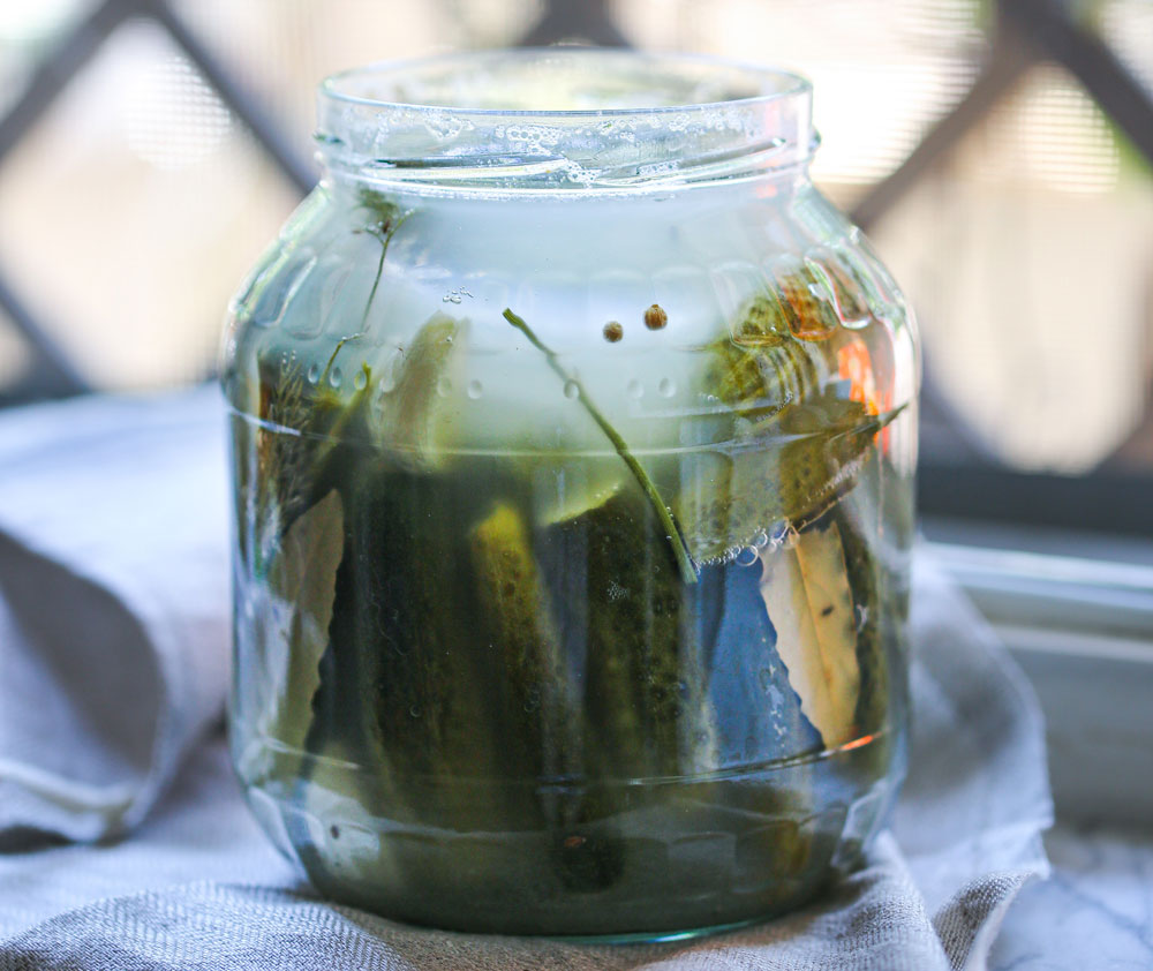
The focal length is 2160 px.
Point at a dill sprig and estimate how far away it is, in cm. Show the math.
Location: (622, 452)
Opposite edges: (506, 307), (695, 581)
Size in the image = √((695 - 506)² + (581 - 307)²) = 333 px
Physical size ≈ 6.4 cm
Distance = focal length · physical size / size in the image = 2160 · 6.4 / 333 = 41.5 cm
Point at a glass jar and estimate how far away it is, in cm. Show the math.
Location: (570, 498)
Opposite edges: (563, 49), (577, 934)
Size in the image = √((577 - 563)² + (934 - 49)²) = 885 px
Physical size ≈ 17.4 cm
Distance = focal length · physical size / size in the image = 2160 · 17.4 / 885 = 42.5 cm
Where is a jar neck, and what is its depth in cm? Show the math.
Location: (573, 138)
Opposite edges: (321, 125), (808, 121)
Size in the image = √((808 - 321)² + (125 - 121)²) = 487 px
Physical size ≈ 9.8 cm
Distance = focal length · physical size / size in the image = 2160 · 9.8 / 487 = 43.5 cm
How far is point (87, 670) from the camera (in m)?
0.569
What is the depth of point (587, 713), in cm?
41.7
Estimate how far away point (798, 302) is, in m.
0.430
